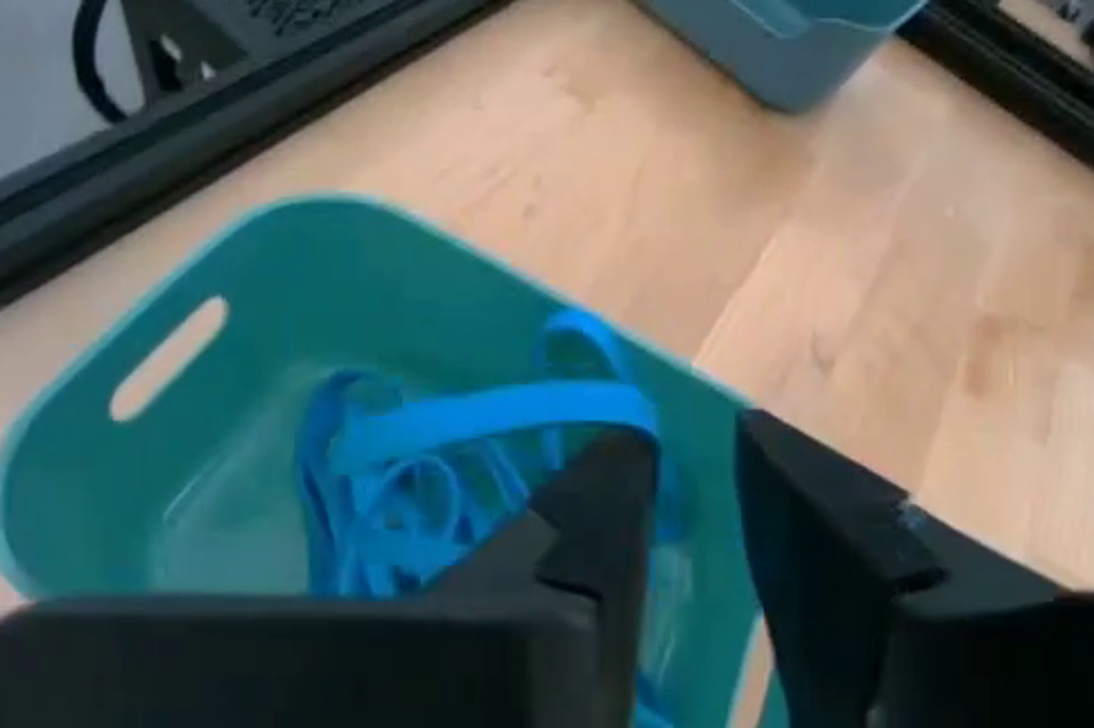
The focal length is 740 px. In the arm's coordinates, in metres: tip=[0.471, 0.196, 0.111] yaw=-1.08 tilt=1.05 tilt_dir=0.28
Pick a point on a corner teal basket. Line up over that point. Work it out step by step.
Corner teal basket: pixel (139, 505)
Where the gripper would land: (523, 643)
Offset right in the image ~ -0.094 m
Offset up in the image ~ 0.017 m
Image right, in the arm's axes = (cos(yaw), sin(yaw)) = (cos(-1.08), sin(-1.08)) = (0.471, -0.882)
Image up, in the arm's axes = (-sin(yaw), cos(yaw)) = (0.882, 0.471)
Move = offset right * image right + offset up * image up = -0.094 * (0.471, -0.882) + 0.017 * (0.882, 0.471) = (-0.029, 0.091) m
Target = tip + move = (0.471, 0.196) + (-0.029, 0.091) = (0.442, 0.287) m
Distance to move = sqrt((-0.029)**2 + 0.091**2) = 0.096 m
Lined up to begin with (within 0.02 m)? 0.096 >= 0.02, so no
